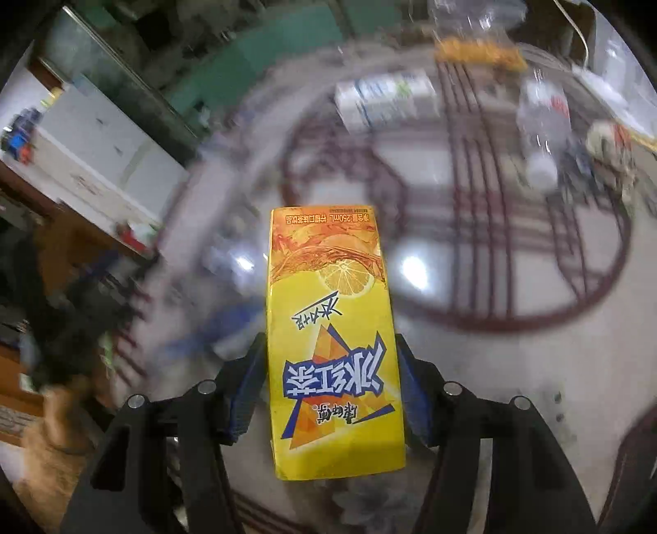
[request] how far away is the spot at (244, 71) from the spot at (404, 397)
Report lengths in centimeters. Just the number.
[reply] 303.4
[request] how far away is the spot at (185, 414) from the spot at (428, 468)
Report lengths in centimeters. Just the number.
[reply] 15.2
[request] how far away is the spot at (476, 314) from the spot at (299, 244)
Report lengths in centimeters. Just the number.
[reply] 12.5
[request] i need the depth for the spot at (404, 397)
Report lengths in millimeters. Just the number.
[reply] 92
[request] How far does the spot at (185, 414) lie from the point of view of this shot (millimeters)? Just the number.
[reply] 61
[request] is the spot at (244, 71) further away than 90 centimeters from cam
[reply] yes
